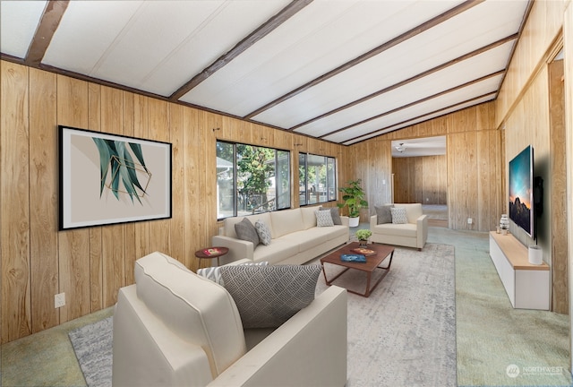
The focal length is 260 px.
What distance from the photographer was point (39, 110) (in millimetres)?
2271

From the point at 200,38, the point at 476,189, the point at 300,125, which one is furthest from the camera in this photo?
the point at 476,189

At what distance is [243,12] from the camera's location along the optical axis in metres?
2.01

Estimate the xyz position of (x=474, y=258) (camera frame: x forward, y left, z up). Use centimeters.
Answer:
(410, -298, -103)

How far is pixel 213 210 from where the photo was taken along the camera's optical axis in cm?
385

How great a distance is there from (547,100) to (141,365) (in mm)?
3820

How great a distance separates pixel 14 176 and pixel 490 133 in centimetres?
821

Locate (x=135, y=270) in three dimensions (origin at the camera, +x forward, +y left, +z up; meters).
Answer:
(1.51, 0.88, -0.45)

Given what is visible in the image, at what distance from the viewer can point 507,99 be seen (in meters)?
4.32

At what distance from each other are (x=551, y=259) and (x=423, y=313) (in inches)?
51.3

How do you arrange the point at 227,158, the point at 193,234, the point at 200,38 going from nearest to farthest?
the point at 200,38 < the point at 193,234 < the point at 227,158

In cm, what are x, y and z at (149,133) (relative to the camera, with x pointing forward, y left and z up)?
(307, 163, 70)

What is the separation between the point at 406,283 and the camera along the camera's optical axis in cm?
315

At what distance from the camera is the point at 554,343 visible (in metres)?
1.96

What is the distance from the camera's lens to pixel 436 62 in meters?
3.63

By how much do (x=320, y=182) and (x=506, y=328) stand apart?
495 centimetres

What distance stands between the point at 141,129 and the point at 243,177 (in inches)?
71.6

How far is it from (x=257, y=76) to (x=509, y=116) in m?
4.33

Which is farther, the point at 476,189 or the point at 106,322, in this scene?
the point at 476,189

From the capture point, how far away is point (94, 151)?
2588mm

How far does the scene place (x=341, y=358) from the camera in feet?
5.02

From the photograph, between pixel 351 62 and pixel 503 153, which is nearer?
pixel 351 62

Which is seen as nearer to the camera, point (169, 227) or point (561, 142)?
point (561, 142)
